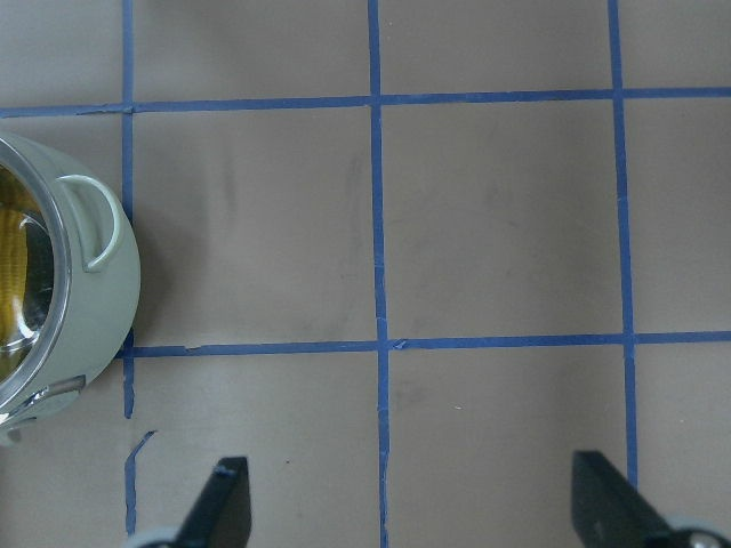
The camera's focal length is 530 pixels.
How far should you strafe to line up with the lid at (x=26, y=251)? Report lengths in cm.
left 31.3
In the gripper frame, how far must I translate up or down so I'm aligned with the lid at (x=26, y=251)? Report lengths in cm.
up 4.7
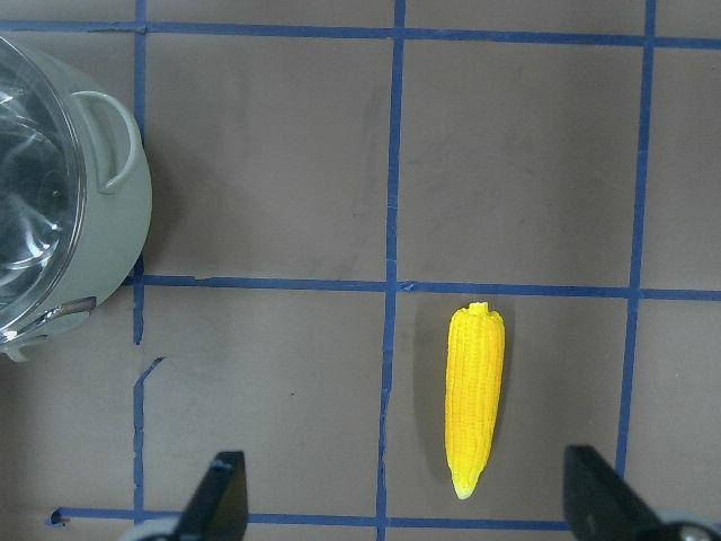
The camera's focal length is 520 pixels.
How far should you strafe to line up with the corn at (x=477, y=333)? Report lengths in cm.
right 8.7
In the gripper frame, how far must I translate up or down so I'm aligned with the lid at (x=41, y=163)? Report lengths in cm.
up 12.0
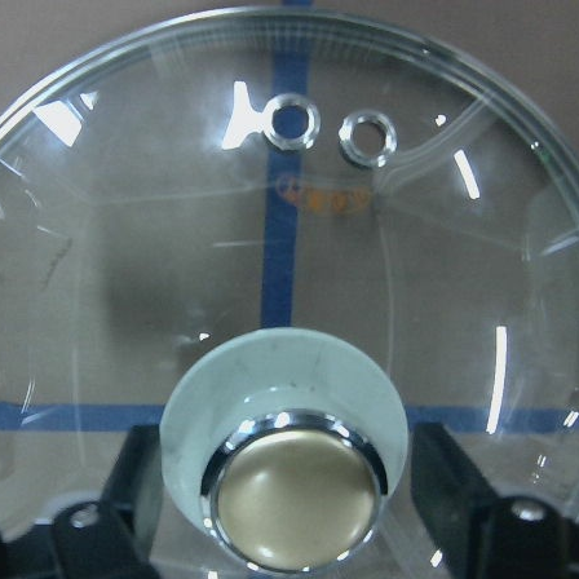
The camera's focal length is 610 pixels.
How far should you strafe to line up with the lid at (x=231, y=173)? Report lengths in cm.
left 1.6
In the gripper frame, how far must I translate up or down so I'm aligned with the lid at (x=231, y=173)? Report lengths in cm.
up 7.3
